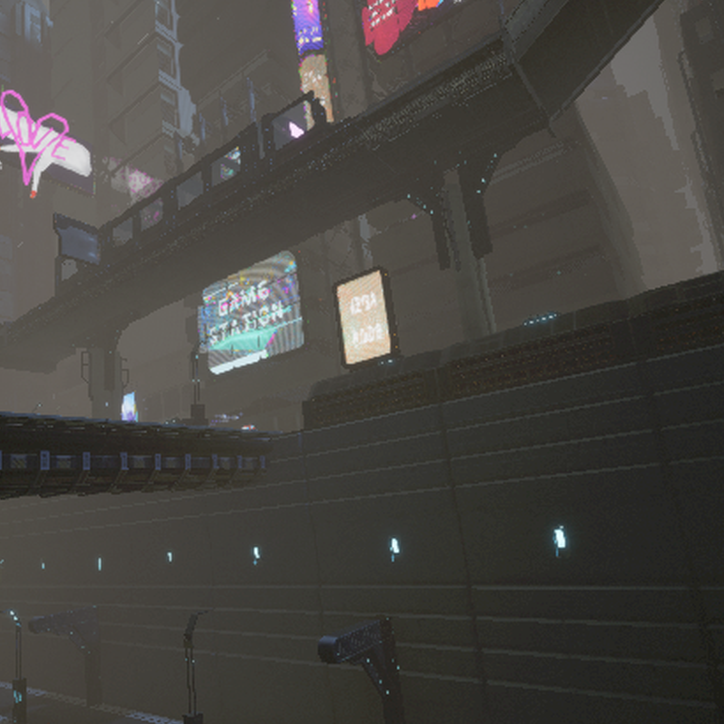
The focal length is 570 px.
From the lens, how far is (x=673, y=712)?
15228mm

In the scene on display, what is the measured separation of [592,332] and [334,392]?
941 cm

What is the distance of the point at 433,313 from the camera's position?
3402cm

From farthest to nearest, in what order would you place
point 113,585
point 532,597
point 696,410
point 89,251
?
point 89,251
point 113,585
point 532,597
point 696,410

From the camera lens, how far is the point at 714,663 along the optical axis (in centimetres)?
1537

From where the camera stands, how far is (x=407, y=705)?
746 inches

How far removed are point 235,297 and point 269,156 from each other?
15503mm

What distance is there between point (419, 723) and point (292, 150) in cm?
2346

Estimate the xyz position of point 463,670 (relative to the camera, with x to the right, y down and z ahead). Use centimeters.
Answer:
(312, 983, 1800)

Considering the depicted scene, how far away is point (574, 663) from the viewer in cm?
1651

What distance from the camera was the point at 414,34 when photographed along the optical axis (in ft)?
111

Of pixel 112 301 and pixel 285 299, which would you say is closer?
pixel 112 301

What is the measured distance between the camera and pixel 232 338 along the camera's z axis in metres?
40.2

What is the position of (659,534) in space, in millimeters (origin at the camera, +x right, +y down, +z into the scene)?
(7839, 4699, 16238)

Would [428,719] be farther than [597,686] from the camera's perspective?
Yes

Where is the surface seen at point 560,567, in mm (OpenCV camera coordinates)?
(5708, 6119, 17296)

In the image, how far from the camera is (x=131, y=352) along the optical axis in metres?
54.1

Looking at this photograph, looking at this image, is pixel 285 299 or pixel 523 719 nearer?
pixel 523 719

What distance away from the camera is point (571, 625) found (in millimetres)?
16713

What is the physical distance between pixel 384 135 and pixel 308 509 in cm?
1542

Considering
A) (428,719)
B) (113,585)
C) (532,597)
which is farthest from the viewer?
(113,585)

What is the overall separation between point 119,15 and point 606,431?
7126 cm

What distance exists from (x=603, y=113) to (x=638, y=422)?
71073 mm
